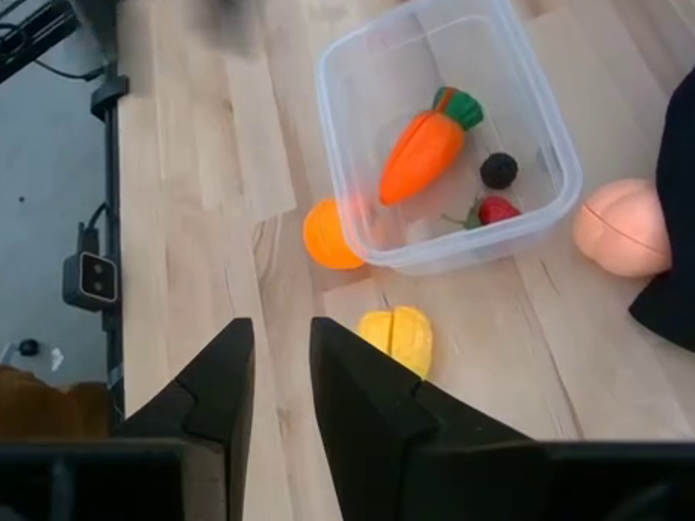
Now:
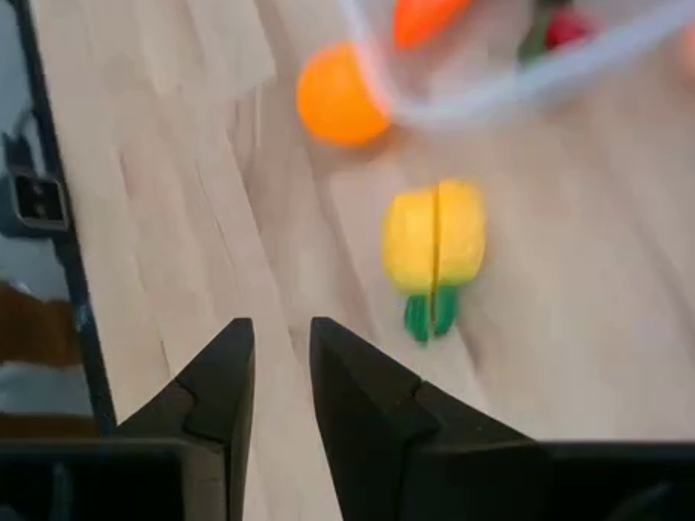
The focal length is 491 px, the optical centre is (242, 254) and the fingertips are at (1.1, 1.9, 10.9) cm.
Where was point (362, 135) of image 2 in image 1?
[347, 266]
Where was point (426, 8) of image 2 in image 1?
[405, 178]
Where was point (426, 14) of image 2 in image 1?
[404, 182]
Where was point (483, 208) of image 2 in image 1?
[430, 330]
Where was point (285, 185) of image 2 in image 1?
[290, 293]
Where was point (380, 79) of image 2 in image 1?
[356, 229]
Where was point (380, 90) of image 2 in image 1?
[354, 237]
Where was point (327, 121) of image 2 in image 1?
[324, 252]
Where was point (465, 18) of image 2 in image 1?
[434, 189]
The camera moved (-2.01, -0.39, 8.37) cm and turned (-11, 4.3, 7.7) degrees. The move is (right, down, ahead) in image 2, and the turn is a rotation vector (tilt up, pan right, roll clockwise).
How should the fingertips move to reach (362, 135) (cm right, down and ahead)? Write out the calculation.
Same point in image 1: (347, 266)
Lens distortion: small
Without the rotation = (347, 266) rotated by (11, -4.3, -7.7) degrees = (305, 160)
Parallax in x = 305 − 362 = -57 px
Pixels from centre = 305 − 242 = 63 px
Depth = (focal length × move right − pixels from centre × move ahead) ÷ parallax = (491 × (-2.01) − 63 × 8.37) ÷ (-57) = (-986.91 − 527.31) ÷ (-57) = -1514.22 ÷ (-57) = 26.6 cm
Right of the camera = (x − centre x) × depth ÷ focal length = (362 − 242) × 26.6 ÷ 491 = 6.5 cm
Down from the camera = (y − centre y) × depth ÷ focal length = (135 − 254) × 26.6 ÷ 491 = -6.4 cm
Offset = (right, down, depth) − fingertips = (6.5, -6.4, 26.6) − (1.1, 1.9, 10.9) = (5.4, -8.3, 15.7) cm
Would closing now pinch that exact spot? no
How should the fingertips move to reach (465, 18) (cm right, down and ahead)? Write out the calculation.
Same point in image 1: (434, 189)
Lens distortion: small
Without the rotation = (434, 189) rotated by (11, -4.3, -7.7) degrees = (384, 69)
Parallax in x = 384 − 465 = -81 px
Pixels from centre = 384 − 242 = 142 px
Depth = (focal length × move right − pixels from centre × move ahead) ÷ parallax = (491 × (-2.01) − 142 × 8.37) ÷ (-81) = (-986.91 − 1188.54) ÷ (-81) = -2175.45 ÷ (-81) = 26.9 cm
Right of the camera ≈ 12.4 cm
Down from the camera ≈ -13.1 cm
Offset = (right, down, depth) − fingertips = (12.4, -13.1, 26.9) − (1.1, 1.9, 10.9) = (11.3, -15.0, 16.0) cm
Would closing now pinch that exact spot? no
